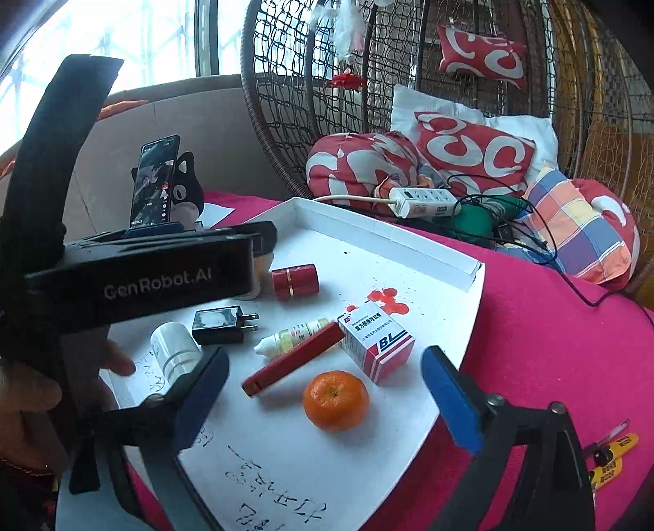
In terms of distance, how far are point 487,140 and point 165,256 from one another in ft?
2.545

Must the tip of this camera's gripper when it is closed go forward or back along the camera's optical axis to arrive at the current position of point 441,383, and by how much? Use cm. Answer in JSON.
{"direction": "back", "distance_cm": 4.1}

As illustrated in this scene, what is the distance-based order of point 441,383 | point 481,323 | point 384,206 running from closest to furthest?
point 441,383 → point 481,323 → point 384,206

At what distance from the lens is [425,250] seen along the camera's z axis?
247mm

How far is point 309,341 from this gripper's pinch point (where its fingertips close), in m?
0.041

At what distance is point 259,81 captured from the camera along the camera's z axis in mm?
367

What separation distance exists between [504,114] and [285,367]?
0.977m

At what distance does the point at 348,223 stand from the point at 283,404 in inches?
8.35

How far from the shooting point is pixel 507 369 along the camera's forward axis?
163 mm

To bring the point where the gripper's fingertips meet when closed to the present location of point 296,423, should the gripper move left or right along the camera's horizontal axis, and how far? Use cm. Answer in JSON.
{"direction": "left", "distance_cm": 2.0}

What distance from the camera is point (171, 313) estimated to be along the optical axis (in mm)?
223

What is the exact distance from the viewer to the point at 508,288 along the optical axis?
0.236 metres

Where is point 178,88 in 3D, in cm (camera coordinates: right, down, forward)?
(-32.2, -41.4, 36.7)

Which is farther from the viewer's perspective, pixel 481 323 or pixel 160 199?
pixel 160 199

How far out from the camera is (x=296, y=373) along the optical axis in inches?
7.01

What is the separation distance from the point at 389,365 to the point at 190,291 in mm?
134

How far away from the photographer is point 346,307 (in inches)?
8.97

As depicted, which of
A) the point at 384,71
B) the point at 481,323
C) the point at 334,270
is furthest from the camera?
the point at 384,71

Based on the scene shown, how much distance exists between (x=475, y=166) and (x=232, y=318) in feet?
2.237

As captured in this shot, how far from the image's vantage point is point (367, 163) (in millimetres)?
381

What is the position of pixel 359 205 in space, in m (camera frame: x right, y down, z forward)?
(0.054, -0.108, 0.372)

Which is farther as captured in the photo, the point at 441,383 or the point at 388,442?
the point at 388,442

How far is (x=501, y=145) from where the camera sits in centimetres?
50.4

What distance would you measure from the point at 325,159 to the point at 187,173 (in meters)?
0.222

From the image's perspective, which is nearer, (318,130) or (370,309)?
(370,309)

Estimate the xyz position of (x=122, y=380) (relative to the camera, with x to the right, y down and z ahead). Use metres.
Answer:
(-0.182, 0.095, 0.159)

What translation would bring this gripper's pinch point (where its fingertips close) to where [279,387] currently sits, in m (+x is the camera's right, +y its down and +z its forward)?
(-0.034, 0.045, 0.040)
